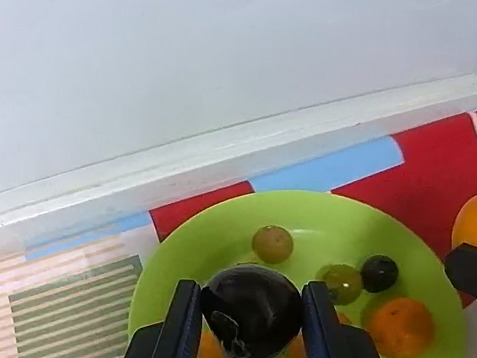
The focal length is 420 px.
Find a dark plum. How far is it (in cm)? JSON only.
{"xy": [252, 315], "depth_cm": 10.5}
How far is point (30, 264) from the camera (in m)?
0.275
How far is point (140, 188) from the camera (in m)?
0.303
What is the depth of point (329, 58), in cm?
32.6
